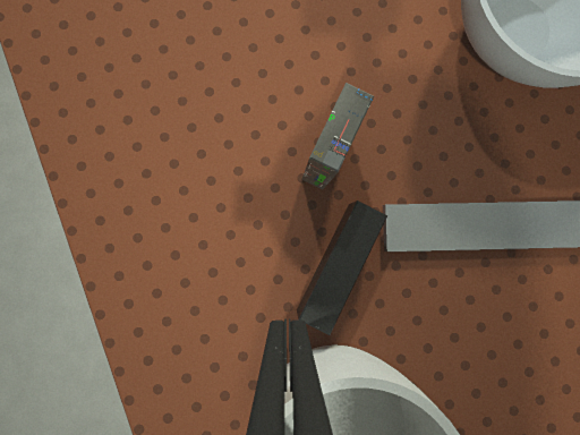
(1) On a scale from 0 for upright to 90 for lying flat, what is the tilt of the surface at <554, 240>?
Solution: About 90 deg.
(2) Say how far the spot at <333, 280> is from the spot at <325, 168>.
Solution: About 68 mm.
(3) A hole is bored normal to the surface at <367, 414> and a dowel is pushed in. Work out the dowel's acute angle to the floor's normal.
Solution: About 0 deg.
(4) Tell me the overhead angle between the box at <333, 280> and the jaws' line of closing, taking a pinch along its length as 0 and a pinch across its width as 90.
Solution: About 62 deg.
